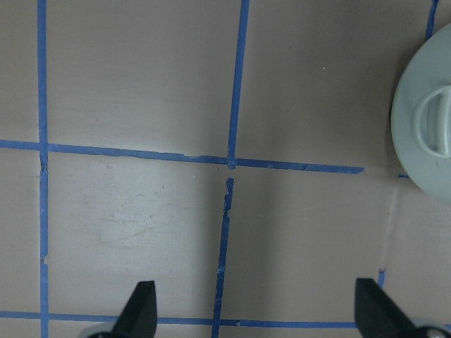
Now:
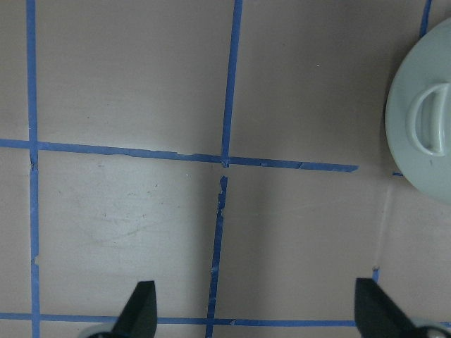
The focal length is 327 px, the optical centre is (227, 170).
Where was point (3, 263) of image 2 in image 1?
[13, 262]
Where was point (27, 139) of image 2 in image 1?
[38, 140]
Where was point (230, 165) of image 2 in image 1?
[236, 166]
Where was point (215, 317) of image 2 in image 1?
[221, 318]
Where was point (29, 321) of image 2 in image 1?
[38, 320]
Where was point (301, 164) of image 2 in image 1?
[307, 166]
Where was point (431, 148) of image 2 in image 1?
[437, 150]
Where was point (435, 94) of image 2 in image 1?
[440, 95]
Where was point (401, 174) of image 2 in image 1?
[407, 176]
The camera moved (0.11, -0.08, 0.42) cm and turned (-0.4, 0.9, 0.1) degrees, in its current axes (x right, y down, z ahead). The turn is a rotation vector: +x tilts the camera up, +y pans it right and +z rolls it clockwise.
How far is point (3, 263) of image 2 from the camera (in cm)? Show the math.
In image 1: (13, 262)
Lens distortion: small
Corrected for the turn = (13, 262) rotated by (0.4, -0.9, -0.1) degrees = (6, 261)
Parallax in x = 6 - 3 = 3 px, too small to triangulate
Depth ≈ 43.0 cm
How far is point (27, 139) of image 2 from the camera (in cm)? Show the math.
In image 1: (38, 140)
Lens distortion: small
Corrected for the turn = (38, 140) rotated by (0.4, -0.9, -0.1) degrees = (31, 138)
Parallax in x = 31 - 27 = 4 px, too small to triangulate
Depth ≈ 40.3 cm
